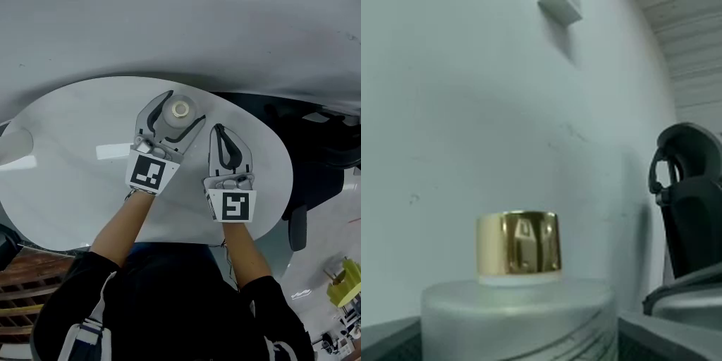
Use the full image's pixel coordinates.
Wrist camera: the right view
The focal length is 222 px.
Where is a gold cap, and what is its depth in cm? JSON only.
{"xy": [518, 243], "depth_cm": 6.8}
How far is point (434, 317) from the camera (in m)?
0.062
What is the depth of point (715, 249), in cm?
30.3
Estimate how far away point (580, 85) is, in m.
0.388
